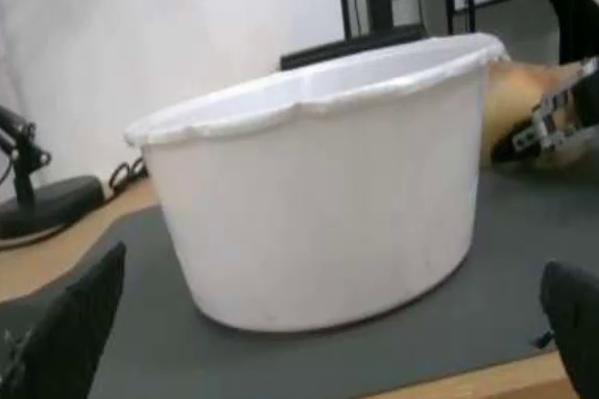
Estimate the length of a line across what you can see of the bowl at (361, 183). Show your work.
Real size: about 17.9 cm
Edge pixels: (173, 240), (480, 148)
Apparent size = sqrt((480 - 173)^2 + (240 - 148)^2) = 320 px
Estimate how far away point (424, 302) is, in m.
0.28
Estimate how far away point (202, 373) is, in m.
0.28
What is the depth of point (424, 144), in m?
0.25
